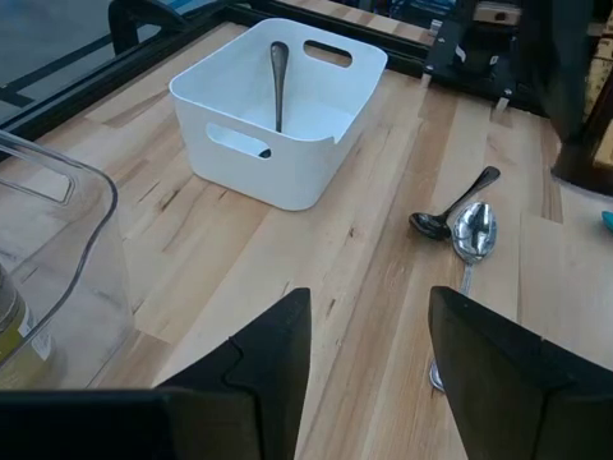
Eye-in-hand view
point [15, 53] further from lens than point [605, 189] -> Yes
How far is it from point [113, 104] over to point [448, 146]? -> 14.5 inches
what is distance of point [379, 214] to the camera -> 14.8 inches
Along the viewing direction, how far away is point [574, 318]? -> 12.4 inches
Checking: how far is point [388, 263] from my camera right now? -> 13.3 inches
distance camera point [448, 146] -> 18.2 inches
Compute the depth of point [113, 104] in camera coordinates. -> 17.7 inches
